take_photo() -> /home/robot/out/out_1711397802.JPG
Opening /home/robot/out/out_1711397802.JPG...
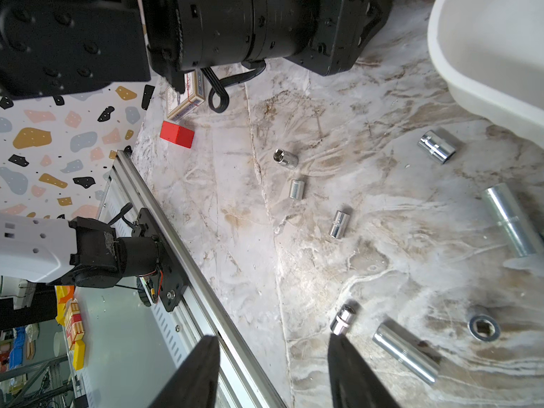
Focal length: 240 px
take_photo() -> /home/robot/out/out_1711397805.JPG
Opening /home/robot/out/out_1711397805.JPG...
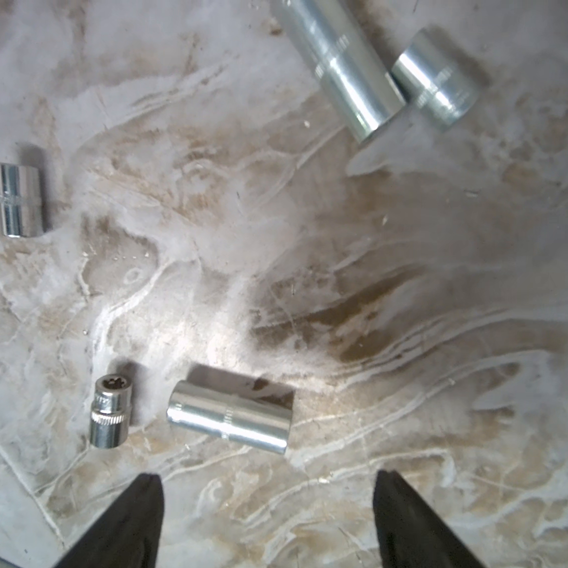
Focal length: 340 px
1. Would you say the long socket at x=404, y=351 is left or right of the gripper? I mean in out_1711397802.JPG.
It's right for the long socket at x=404, y=351.
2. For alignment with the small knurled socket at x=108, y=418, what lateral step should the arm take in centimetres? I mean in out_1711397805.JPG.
Something like 6.7 centimeters left.
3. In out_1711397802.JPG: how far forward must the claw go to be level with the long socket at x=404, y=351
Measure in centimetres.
6.2 centimeters.
